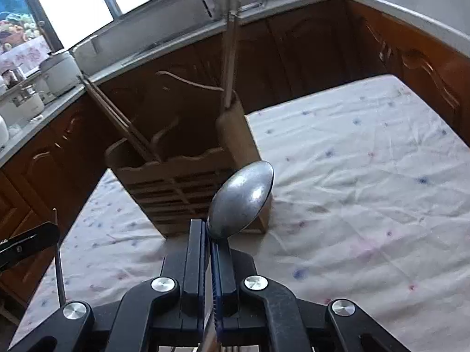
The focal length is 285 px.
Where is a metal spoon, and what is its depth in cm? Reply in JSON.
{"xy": [242, 200], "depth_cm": 10.1}
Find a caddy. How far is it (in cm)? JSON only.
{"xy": [179, 179], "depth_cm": 26.6}
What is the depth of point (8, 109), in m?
1.353
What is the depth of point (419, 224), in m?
0.192
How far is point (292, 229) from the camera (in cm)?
26.3
